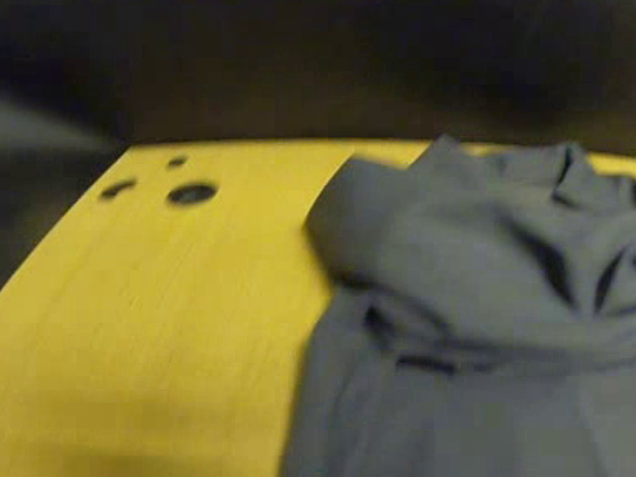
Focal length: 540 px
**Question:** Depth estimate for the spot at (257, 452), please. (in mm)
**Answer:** 254 mm

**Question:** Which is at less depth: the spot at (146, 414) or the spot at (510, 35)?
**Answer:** the spot at (146, 414)

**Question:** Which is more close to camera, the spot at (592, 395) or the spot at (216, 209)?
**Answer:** the spot at (592, 395)

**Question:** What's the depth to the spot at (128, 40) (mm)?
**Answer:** 520 mm

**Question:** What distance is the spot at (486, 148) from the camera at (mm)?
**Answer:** 603 mm

